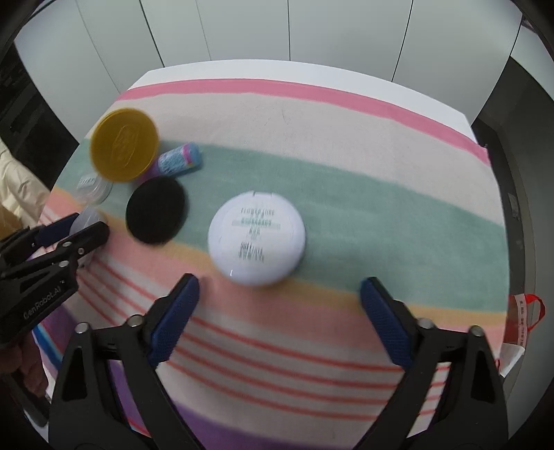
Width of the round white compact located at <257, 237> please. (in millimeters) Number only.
56
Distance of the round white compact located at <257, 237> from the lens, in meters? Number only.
0.116
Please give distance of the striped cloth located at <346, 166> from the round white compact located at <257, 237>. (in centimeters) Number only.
8.7
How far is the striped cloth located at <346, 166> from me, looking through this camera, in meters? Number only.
0.151
